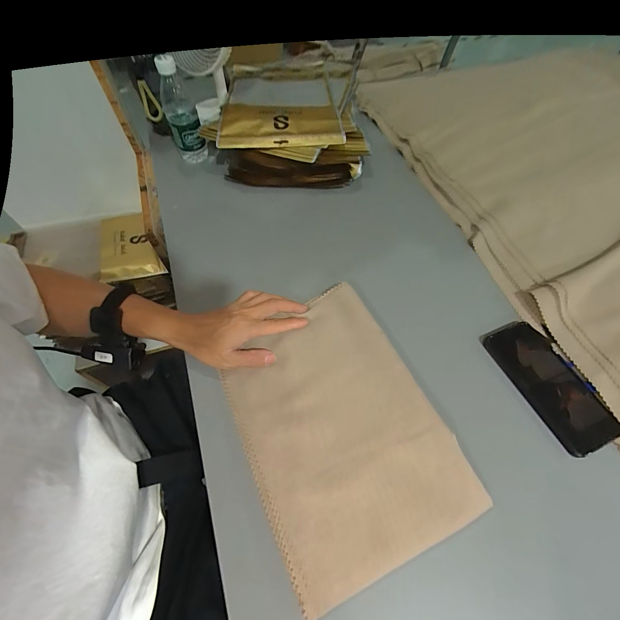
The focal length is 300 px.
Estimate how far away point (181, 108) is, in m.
0.549
